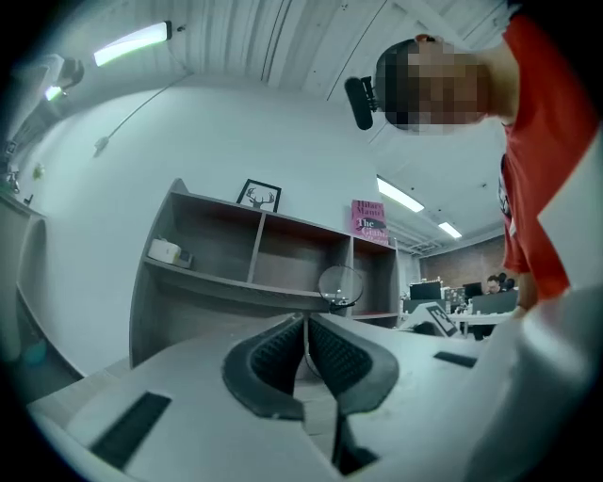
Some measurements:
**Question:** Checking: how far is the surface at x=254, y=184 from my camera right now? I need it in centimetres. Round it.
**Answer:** 56cm

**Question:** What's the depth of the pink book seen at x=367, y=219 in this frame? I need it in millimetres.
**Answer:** 627mm

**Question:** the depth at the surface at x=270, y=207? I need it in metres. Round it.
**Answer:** 0.52m

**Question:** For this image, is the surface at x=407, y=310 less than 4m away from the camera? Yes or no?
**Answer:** yes

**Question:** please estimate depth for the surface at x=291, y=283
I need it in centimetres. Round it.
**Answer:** 50cm

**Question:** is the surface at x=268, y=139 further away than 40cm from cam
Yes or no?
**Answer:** yes

